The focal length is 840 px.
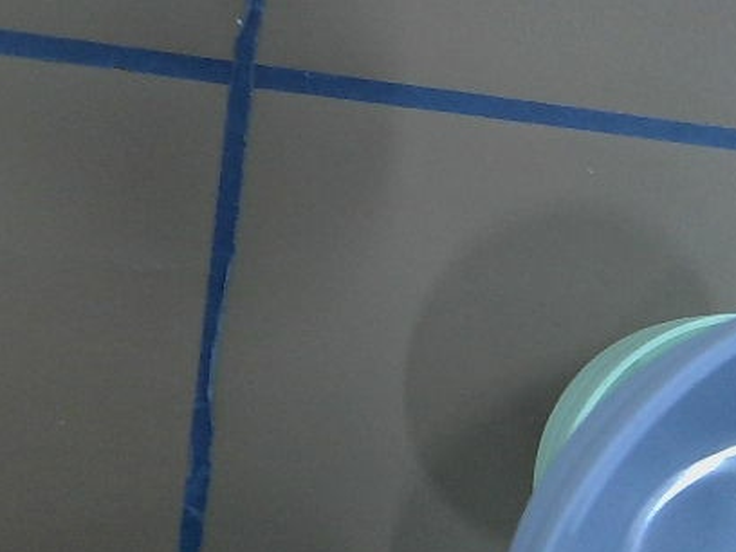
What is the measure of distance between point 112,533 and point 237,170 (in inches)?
6.15

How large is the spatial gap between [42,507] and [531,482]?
0.205m

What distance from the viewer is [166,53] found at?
1.112 ft

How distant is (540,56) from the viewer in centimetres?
36.0

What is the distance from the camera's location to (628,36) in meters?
0.365

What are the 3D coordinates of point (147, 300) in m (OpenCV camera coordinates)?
(-0.089, 0.010, 0.348)

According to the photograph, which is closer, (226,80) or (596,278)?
(226,80)

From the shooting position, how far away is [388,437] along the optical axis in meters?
0.367

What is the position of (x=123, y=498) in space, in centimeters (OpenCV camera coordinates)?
(-9.9, 9.0, 35.5)

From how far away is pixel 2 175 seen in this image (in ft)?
1.105

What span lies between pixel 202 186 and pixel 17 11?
0.097 metres

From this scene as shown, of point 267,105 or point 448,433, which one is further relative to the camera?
point 448,433

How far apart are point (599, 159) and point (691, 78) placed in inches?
2.30

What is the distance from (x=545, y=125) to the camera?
364 mm

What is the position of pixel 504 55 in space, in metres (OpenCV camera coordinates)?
(0.059, -0.097, 0.358)

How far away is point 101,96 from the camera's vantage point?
0.338m

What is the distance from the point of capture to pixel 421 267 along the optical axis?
1.189 ft

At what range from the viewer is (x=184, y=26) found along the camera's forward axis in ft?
1.114

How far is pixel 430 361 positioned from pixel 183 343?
0.104 meters

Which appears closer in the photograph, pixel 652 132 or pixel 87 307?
pixel 87 307

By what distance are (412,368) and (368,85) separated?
0.404 ft
